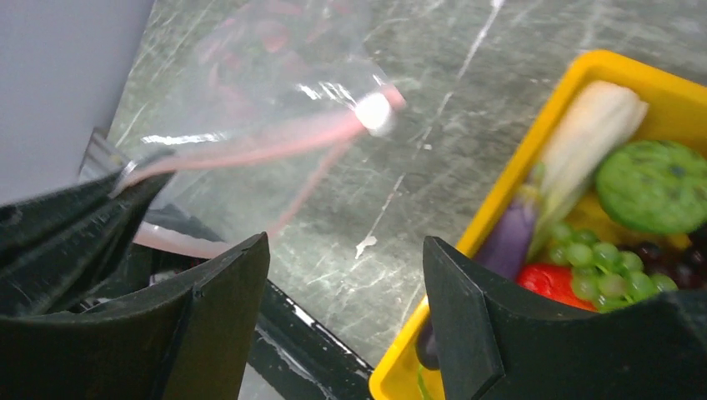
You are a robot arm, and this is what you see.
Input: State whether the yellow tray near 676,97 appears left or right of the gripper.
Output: right
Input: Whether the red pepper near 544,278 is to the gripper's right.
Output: yes
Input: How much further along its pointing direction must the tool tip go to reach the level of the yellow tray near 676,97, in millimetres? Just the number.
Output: 146
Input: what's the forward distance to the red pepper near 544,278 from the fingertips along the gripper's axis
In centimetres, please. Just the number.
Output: 6.3
